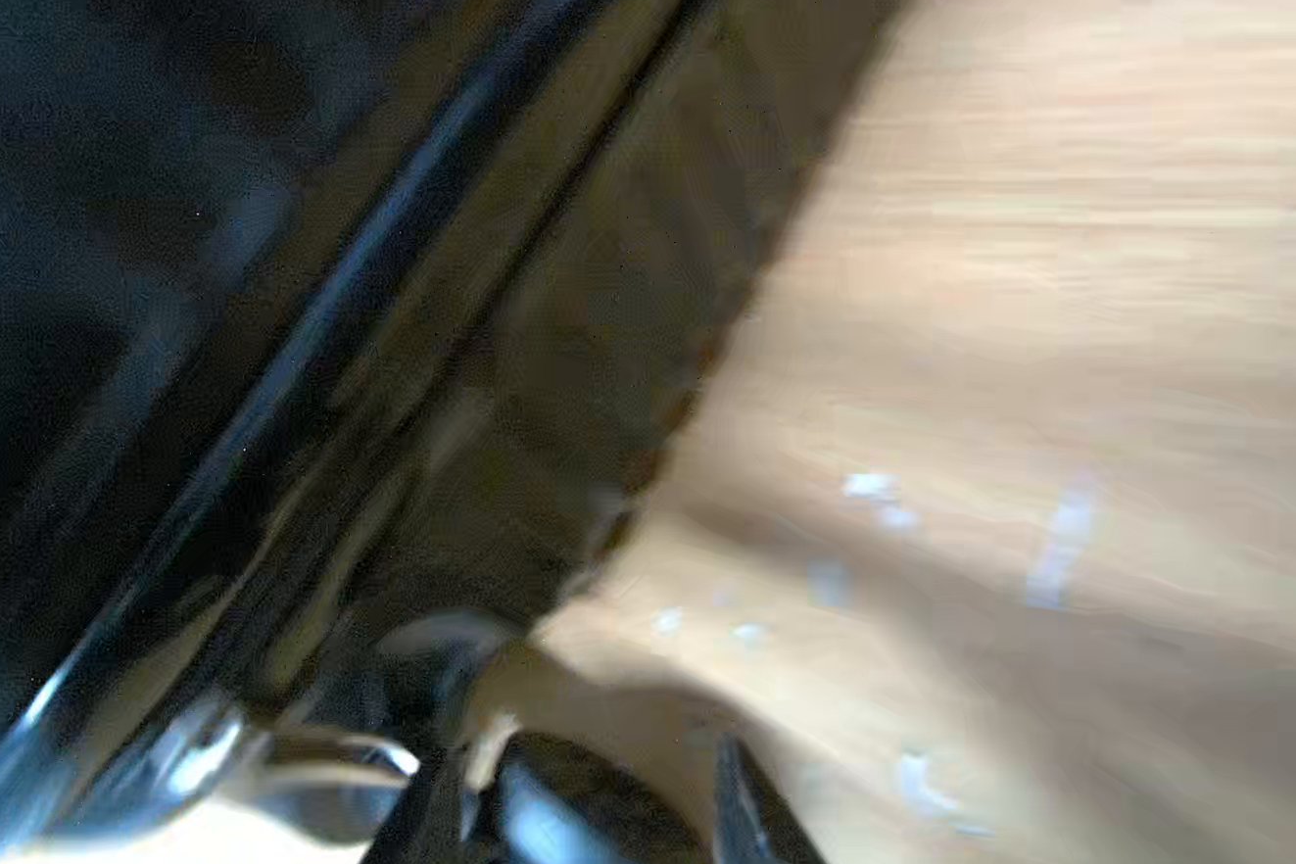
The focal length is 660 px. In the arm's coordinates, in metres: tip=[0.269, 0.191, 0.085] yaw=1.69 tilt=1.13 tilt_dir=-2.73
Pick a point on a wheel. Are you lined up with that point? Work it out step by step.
Wheel: pixel (562, 840)
Where the gripper would land if lowered straight down: (733, 819)
Error right in the image ~ -0.021 m
Error up in the image ~ -0.006 m
Image right, in the arm's axes = (cos(yaw), sin(yaw)) = (cos(1.69), sin(1.69)) = (-0.119, 0.993)
Image up, in the arm's axes = (-sin(yaw), cos(yaw)) = (-0.993, -0.119)
Move = error right * image right + error up * image up = -0.021 * (-0.119, 0.993) + (-0.006) * (-0.993, -0.119) = (0.008, -0.020) m
Goal = tip + move = (0.269, 0.191) + (0.008, -0.020) = (0.277, 0.171) m
Length of the move = sqrt(0.008**2 + (-0.020)**2) = 0.022 m
Lined up (within 0.02 m)? 0.022 >= 0.02, so no
